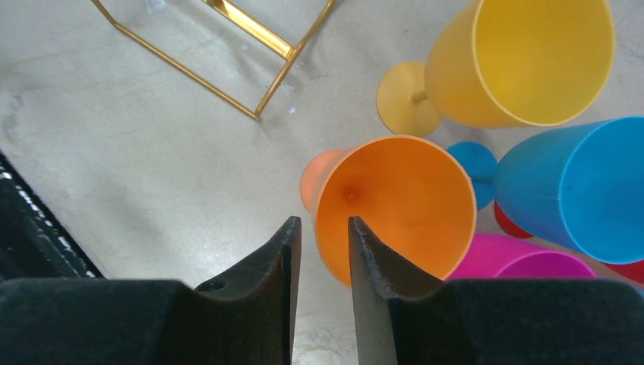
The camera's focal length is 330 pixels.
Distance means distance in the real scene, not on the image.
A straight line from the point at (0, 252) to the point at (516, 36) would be 44.1 centimetres long.
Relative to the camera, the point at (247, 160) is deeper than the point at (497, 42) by 9.1 centimetres.
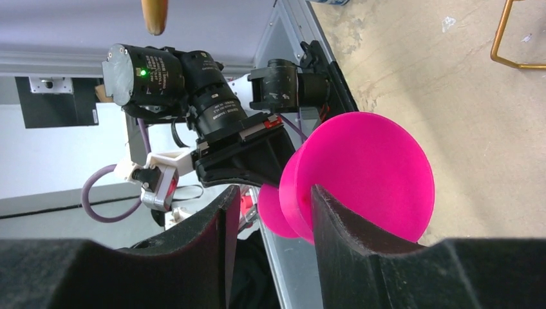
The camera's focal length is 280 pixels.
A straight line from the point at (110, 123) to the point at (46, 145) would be 51.3 centimetres long.
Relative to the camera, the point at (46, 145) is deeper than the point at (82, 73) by 167.0 centimetres.
